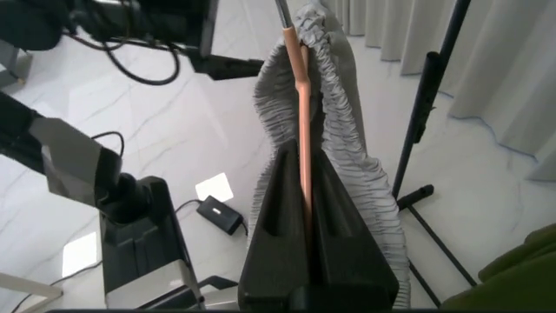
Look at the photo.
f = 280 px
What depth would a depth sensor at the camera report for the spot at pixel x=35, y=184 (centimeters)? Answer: 161
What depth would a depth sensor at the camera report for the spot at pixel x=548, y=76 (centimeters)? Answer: 94
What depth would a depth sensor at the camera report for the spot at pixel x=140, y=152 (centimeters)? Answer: 164
